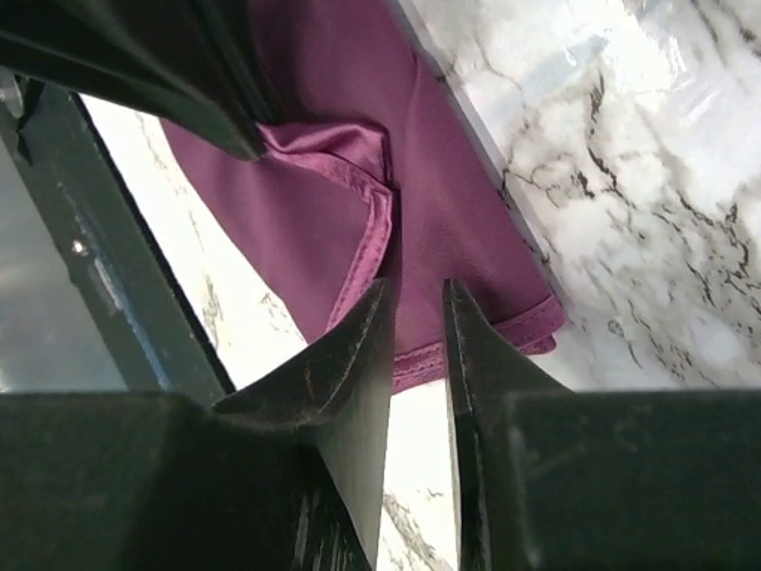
Relative to my fingers, the hem ridge seen at (377,227) is on my left.
The axial distance from the jaws to the hem ridge seen at (377,227) is 2.9 centimeters.
